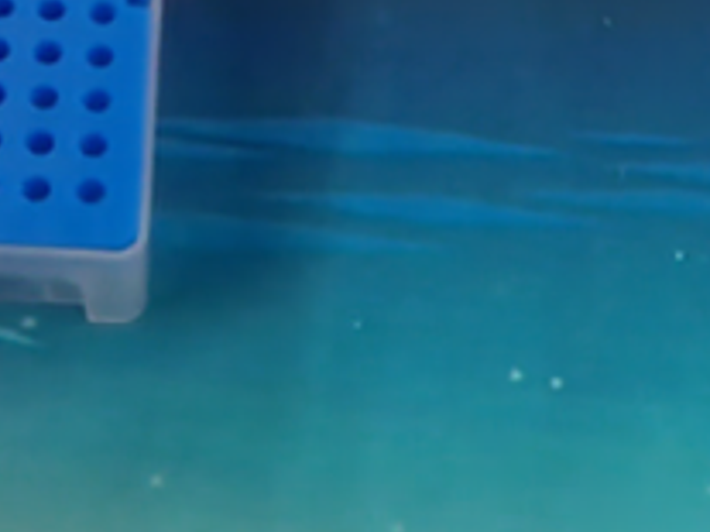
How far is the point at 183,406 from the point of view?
300 millimetres

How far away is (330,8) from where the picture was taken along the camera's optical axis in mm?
339

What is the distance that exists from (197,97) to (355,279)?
5.1 cm

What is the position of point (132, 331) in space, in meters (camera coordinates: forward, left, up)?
(0.305, 0.043, -0.013)

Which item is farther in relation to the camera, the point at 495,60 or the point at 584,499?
the point at 495,60

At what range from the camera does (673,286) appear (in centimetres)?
32.0

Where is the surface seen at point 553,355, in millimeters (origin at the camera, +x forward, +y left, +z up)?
(311, -40, -18)

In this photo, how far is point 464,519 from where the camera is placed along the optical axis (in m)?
0.296

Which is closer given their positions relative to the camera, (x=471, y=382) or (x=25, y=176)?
(x=25, y=176)

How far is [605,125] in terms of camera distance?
0.334 m

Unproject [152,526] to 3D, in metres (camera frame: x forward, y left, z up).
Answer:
(0.290, 0.038, -0.049)

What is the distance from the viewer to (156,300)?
1.011 ft

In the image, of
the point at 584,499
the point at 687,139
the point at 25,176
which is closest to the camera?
the point at 25,176

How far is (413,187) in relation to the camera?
1.062 ft

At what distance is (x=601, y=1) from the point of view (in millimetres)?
346

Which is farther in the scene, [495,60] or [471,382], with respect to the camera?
[495,60]

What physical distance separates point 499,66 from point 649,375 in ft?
0.249

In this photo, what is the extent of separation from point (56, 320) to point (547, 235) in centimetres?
10.0

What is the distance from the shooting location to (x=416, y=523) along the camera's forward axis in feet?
0.967

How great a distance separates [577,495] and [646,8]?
0.378 ft

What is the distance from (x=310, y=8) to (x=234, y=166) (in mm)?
41

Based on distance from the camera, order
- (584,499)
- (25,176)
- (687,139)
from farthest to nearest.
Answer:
(687,139) > (584,499) > (25,176)
